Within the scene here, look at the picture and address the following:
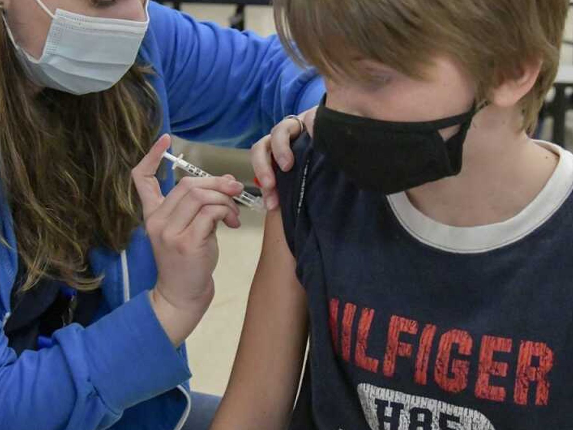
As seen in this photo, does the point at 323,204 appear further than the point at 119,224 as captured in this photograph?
No

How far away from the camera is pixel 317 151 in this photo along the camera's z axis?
3.75ft

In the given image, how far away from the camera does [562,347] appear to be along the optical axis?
103cm

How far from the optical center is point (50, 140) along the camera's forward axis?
1.30m

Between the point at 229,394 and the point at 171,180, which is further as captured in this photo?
the point at 171,180

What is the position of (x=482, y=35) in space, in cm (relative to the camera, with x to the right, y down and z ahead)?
(16, -15, 93)

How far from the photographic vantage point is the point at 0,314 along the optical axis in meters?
1.24

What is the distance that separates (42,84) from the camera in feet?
4.40

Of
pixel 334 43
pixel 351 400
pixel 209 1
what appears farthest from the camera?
pixel 209 1

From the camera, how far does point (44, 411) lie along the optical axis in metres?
1.12

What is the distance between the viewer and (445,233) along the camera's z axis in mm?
1060

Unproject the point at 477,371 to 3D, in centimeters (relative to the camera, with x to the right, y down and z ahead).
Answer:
(17, 14, 104)

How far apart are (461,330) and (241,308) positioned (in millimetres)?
1696

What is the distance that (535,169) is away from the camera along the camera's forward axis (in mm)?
1058

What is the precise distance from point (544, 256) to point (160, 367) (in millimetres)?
397

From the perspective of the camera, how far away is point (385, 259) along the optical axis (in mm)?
1085

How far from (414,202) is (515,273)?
0.40 ft

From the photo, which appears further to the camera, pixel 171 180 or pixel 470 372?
pixel 171 180

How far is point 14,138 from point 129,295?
0.26 meters

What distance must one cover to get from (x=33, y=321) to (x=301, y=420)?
358 millimetres

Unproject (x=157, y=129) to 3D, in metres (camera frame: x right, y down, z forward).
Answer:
(-0.17, -0.11, 1.51)

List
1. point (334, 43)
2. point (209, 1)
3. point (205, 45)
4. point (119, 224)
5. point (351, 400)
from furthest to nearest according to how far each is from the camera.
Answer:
point (209, 1), point (205, 45), point (119, 224), point (351, 400), point (334, 43)

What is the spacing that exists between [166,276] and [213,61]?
1.87ft
